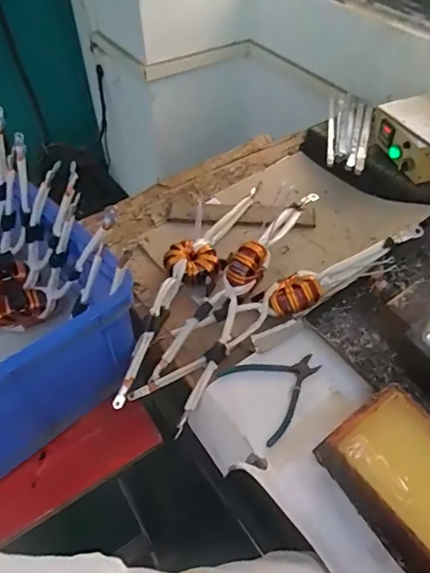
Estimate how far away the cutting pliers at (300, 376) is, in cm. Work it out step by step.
Edges: (217, 379), (320, 365)
True size parallel to the image plane ≈ 14.7 cm
Size in the image = √((320 − 217)² + (379 − 365)²) = 104 px
Focal length ≈ 460 px
Distance = focal length × true size / size in the image = 460 × 14.7 / 104 = 65.0 cm
